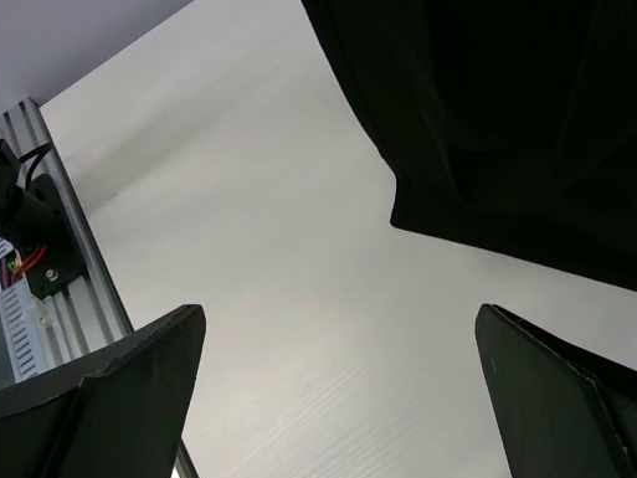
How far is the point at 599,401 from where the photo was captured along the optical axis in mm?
76

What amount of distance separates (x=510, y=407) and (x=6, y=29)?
882 millimetres

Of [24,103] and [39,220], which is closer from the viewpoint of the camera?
[39,220]

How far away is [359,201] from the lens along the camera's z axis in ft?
1.69

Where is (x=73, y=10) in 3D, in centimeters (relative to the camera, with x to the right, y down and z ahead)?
(-37.6, -35.2, 77.3)

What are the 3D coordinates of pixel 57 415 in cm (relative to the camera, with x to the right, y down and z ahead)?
(-4.1, 2.7, 7.6)

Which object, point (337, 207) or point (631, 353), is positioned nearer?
point (631, 353)

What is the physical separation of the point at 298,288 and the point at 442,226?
0.504 feet

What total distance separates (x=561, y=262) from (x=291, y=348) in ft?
0.84

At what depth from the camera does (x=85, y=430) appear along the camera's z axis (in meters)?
0.08

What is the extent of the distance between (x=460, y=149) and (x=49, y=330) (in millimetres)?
498

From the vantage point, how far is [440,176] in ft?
1.36

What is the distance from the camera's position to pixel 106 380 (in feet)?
0.30

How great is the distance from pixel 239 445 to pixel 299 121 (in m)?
0.37

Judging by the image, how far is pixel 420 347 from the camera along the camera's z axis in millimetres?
419

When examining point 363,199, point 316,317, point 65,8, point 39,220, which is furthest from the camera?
point 65,8

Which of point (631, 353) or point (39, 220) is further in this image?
point (39, 220)

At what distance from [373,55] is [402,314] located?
229 millimetres

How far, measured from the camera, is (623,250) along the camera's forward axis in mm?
365

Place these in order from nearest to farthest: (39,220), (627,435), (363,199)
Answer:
(627,435), (363,199), (39,220)

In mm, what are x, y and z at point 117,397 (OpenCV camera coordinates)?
(-39, 31, 95)

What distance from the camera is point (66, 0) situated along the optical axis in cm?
75.9

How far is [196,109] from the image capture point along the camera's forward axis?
673 millimetres
